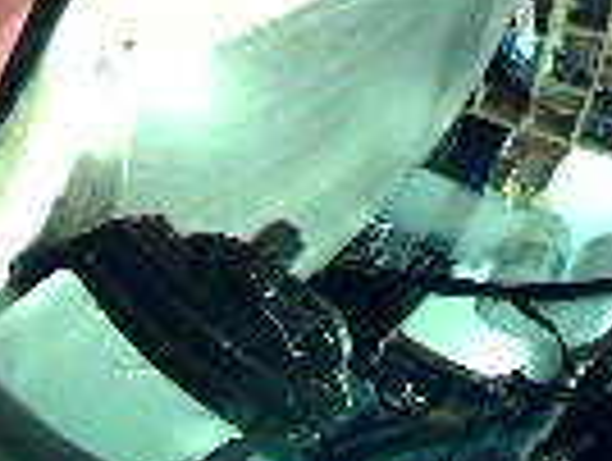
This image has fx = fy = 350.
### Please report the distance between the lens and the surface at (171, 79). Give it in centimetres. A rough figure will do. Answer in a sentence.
The range from the camera to the surface at (171, 79) is 12 cm.

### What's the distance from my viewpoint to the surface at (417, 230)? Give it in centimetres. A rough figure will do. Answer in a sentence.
The surface at (417, 230) appears at a camera distance of 55 cm.

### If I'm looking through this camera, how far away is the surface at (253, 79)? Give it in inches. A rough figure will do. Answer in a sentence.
In camera coordinates, the surface at (253, 79) has a depth of 6 in.

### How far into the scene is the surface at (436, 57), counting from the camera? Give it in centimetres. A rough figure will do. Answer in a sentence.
From where the picture was taken, the surface at (436, 57) is about 31 cm away.

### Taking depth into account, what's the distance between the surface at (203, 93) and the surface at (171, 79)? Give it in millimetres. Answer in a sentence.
distance from the surface at (203, 93) to the surface at (171, 79) is roughly 18 mm

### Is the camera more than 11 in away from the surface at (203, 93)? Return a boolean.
False

